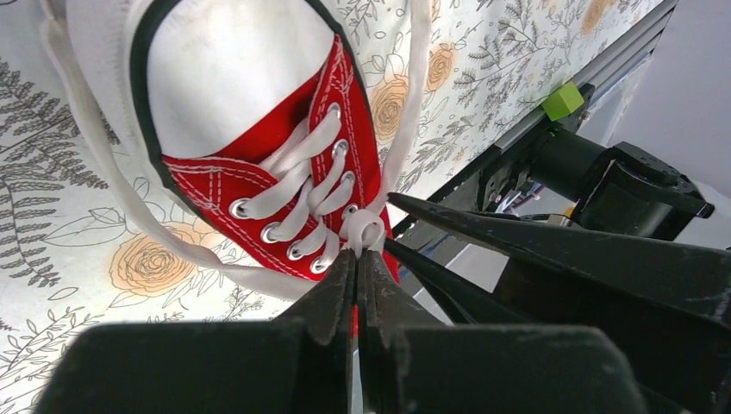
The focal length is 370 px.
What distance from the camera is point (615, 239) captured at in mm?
131

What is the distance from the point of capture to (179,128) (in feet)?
0.326

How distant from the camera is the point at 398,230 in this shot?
313 millimetres

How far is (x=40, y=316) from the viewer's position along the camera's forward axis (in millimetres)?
146

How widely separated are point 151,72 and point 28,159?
2.57 inches

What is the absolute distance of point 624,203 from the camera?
1.080ft

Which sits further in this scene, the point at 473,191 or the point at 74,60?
the point at 473,191

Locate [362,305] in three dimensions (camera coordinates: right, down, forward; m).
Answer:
(-0.001, 0.022, 0.088)

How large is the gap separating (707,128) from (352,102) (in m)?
0.658

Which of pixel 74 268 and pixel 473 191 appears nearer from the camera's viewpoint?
pixel 74 268

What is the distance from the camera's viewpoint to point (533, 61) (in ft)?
1.025

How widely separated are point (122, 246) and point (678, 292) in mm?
203

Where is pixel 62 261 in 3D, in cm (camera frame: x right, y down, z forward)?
(-11.7, 1.9, 14.0)

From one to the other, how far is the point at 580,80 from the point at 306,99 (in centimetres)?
40.1

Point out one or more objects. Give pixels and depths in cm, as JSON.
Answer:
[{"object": "sneaker", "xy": [259, 130], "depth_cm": 11.6}]

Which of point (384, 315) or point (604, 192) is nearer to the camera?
point (384, 315)

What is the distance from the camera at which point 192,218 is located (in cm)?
16.9

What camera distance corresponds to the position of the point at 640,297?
12.0cm
